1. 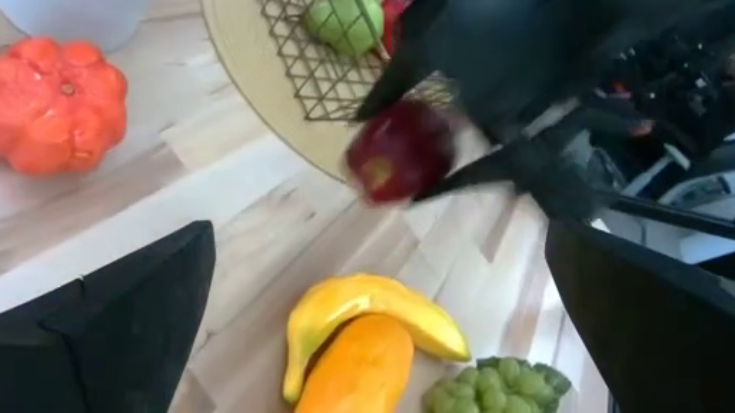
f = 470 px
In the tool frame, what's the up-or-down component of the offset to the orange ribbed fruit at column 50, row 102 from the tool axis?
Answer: Up 0.003 meters.
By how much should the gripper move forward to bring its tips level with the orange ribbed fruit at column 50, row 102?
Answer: About 0.137 meters.
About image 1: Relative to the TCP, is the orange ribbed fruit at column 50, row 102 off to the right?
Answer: No.
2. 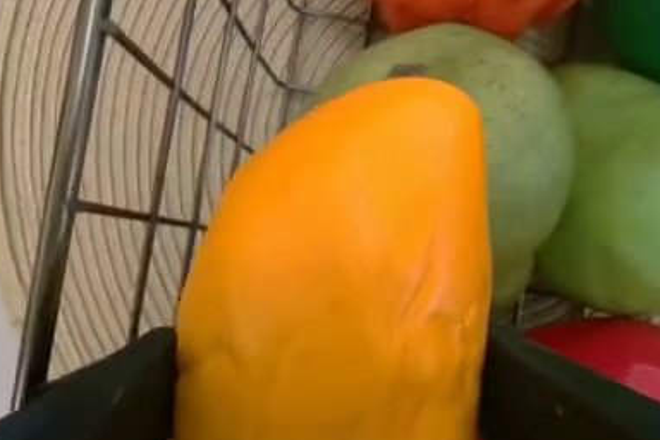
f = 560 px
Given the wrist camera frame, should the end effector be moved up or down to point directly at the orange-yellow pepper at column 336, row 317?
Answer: Up.
